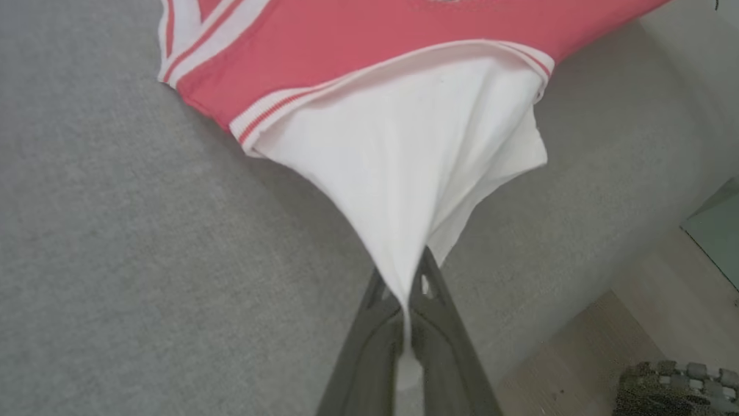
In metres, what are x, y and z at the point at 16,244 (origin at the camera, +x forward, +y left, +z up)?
(0.153, 0.144, -0.015)

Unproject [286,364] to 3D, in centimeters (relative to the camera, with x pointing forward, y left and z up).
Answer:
(16.2, 3.7, -7.0)

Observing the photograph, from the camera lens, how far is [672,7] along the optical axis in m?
0.39

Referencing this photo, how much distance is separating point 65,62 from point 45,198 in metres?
0.08

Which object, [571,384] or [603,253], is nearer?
[603,253]

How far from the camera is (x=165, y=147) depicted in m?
0.18

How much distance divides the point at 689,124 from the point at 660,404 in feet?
1.26

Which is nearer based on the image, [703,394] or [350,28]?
[350,28]

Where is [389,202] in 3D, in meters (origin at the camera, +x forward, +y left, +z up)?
(0.109, -0.006, 0.002)

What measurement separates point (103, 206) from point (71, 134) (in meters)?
0.04

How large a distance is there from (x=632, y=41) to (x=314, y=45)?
0.32 metres

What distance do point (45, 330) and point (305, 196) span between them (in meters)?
0.12

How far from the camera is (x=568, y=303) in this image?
0.24 m

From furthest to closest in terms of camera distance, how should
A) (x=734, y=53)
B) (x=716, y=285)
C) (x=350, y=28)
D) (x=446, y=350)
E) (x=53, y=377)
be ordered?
(x=716, y=285), (x=734, y=53), (x=350, y=28), (x=53, y=377), (x=446, y=350)

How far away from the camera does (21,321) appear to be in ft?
0.47

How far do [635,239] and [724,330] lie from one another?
0.71 metres

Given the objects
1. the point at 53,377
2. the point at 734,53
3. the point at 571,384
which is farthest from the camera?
the point at 571,384

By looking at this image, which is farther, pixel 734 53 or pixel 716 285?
pixel 716 285

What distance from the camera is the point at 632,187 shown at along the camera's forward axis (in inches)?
10.48

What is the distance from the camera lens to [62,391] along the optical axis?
5.44 inches

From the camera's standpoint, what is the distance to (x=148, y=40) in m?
0.21

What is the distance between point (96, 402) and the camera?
0.14 metres

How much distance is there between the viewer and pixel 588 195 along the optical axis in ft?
0.81
